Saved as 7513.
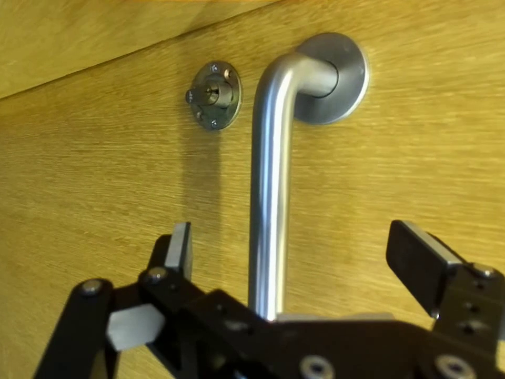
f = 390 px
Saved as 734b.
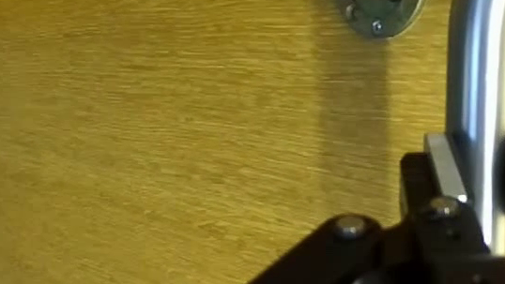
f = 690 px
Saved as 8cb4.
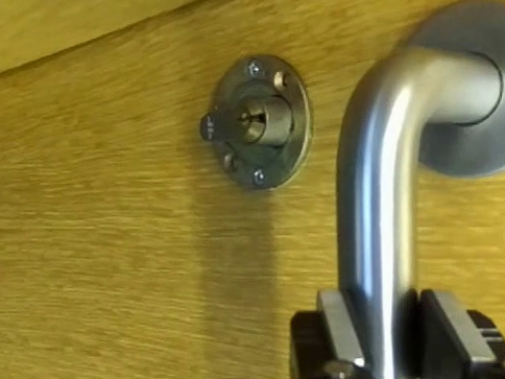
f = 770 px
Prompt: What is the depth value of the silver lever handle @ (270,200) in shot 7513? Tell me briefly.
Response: Estimated at 17.3cm.

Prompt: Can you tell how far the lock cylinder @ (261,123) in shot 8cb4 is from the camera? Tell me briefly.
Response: The lock cylinder @ (261,123) in shot 8cb4 sits about 25.1cm away.

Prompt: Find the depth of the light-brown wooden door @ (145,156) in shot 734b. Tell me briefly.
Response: Estimated at 44.4cm.

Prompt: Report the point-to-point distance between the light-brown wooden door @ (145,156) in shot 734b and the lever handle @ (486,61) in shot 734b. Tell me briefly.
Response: 31.2cm

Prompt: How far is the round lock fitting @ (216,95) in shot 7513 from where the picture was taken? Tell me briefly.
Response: About 24.4cm from the camera.

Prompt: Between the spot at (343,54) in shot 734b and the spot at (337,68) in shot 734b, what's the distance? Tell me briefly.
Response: It's about 0.7cm.

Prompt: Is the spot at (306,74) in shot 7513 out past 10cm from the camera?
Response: yep

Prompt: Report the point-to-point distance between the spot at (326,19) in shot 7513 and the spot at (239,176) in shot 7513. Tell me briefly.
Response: Straight line: 10.8cm.

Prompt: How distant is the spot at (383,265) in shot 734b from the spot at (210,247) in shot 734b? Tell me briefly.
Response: Looks like 28.2cm.

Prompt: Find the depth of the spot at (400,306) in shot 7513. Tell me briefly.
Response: About 19.9cm.

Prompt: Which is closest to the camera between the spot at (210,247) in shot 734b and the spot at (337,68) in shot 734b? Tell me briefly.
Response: The spot at (337,68) in shot 734b, by the look of it.

